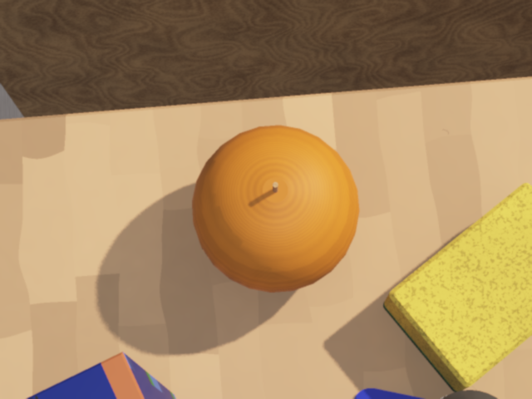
How long would a straight line from the sponge seen at (472, 295) to the surface at (427, 103) be (mm)? -> around 118 millimeters
How long would a straight line from the surface at (463, 256) to the surface at (507, 209) be (mm)? -> around 33 millimeters
How long would a straight line from the surface at (248, 176) to the surface at (152, 387) be (mm)? -> around 127 millimeters
How long would a straight line from the surface at (284, 363) to the surface at (332, 220) be (mm)? -> around 92 millimeters
Which one is more in the foreground, the surface at (152, 387) or the sponge seen at (472, 295)? -> the surface at (152, 387)
